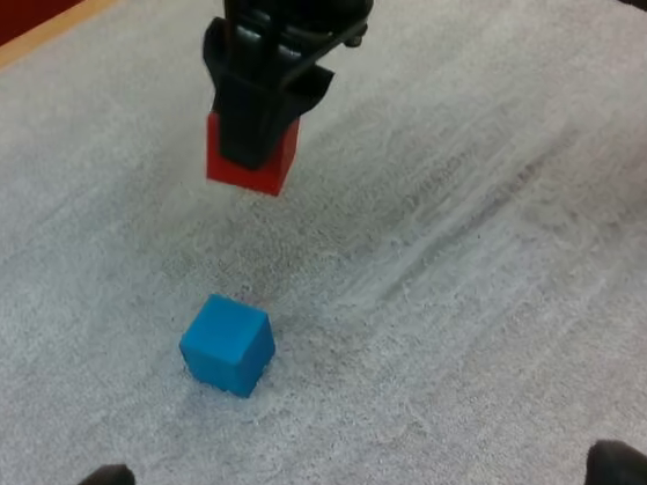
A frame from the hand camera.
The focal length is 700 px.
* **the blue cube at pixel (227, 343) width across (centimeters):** 5.5
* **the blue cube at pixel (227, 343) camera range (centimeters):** 40.8
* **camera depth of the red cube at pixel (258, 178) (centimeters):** 35.6
